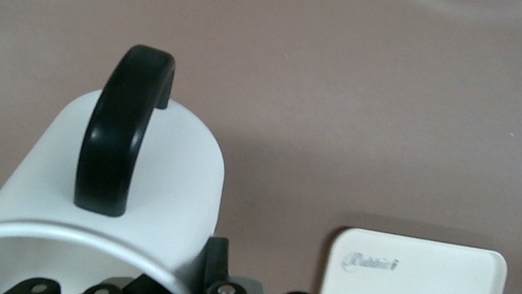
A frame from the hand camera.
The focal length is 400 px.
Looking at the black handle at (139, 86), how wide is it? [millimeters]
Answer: 16 mm
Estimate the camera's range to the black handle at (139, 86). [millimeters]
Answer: 124 mm
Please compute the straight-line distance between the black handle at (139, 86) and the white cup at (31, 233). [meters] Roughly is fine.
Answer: 0.05 m
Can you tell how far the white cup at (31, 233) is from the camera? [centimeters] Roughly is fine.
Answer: 11 cm
